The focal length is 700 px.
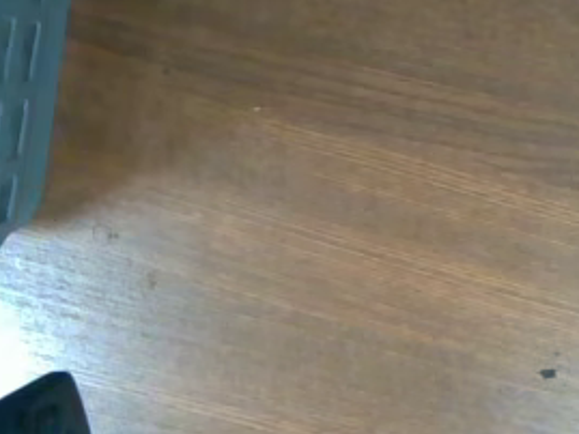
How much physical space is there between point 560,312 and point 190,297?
0.647 ft

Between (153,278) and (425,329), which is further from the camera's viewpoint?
(153,278)

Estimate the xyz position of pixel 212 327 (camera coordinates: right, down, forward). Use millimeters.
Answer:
(-39, 59, 398)

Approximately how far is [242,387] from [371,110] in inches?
6.55

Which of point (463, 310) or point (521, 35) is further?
point (463, 310)

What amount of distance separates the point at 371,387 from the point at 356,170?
0.117m

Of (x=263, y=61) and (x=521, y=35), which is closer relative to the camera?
(x=521, y=35)

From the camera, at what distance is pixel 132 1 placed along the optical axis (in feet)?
1.243

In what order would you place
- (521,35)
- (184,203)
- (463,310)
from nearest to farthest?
(521,35)
(463,310)
(184,203)

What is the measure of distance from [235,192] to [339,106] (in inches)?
2.82

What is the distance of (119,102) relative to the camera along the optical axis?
1.279 feet

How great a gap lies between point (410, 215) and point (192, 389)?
0.504 feet

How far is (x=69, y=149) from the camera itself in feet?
1.315

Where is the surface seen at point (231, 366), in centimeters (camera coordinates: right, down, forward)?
(-2.9, 8.0, 39.9)

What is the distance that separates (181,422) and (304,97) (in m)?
0.191

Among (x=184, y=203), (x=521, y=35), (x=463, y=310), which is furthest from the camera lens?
(x=184, y=203)

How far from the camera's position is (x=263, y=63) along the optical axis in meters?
0.367

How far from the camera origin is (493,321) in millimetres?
359

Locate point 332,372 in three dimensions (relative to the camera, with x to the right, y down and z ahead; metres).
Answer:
(0.025, 0.083, 0.386)

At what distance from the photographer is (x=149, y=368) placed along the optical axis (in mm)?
411

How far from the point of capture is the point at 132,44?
1.255 ft

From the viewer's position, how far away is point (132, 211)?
39.8cm

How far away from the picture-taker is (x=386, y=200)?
0.363m
